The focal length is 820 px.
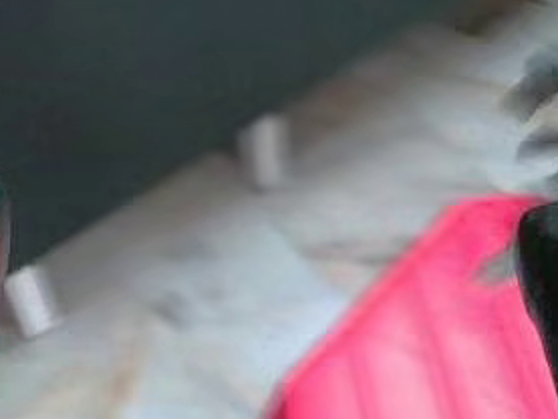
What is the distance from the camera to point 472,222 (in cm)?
53.6

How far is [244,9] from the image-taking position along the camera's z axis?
0.855 meters

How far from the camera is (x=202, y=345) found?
99.6cm

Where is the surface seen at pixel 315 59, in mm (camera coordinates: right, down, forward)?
(43, -181, 985)

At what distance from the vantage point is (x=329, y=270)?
107.4 centimetres

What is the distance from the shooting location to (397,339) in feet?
1.550

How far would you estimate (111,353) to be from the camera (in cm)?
99.1

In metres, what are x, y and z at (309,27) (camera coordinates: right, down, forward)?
(0.034, -0.211, 0.946)

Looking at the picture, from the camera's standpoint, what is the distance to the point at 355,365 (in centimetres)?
46.1

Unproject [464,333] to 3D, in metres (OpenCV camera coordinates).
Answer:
(0.103, 0.069, 0.474)

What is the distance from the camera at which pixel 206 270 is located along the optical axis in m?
1.080

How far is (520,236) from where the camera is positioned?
0.106 metres
